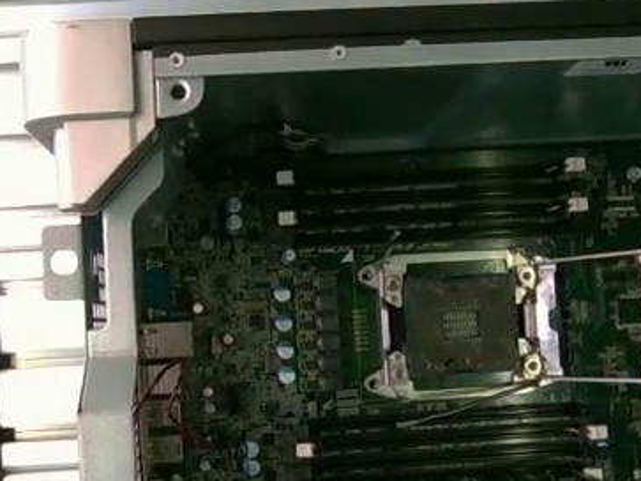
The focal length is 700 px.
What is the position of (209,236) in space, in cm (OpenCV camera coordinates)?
(-5.8, -0.2, 36.0)

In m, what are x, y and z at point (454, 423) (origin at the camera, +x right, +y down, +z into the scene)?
(0.069, 0.094, 0.361)

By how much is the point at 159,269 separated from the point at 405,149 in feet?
0.46

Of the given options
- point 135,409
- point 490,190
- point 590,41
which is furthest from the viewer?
point 490,190

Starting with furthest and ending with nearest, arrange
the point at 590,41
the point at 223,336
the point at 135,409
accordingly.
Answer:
the point at 223,336 > the point at 590,41 > the point at 135,409

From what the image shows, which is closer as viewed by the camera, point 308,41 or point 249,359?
point 308,41

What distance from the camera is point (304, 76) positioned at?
0.23 meters

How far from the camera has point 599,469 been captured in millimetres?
347

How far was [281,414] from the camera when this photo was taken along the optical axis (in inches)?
13.87

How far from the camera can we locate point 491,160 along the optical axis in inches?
14.98

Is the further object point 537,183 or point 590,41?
point 537,183

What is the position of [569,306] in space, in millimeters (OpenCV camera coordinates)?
(130, 35, 378)

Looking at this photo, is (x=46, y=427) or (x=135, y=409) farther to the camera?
(x=46, y=427)

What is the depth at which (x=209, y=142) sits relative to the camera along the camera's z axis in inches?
12.84

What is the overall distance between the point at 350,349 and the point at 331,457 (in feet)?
0.18

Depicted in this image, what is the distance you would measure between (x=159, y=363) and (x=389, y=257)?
129 millimetres

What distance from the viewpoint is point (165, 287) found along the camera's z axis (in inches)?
13.86

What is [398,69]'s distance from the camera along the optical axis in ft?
0.75

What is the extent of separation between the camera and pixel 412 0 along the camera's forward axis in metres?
0.41

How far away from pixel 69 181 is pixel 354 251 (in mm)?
184

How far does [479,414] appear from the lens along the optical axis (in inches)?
14.26

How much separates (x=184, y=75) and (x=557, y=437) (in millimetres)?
266
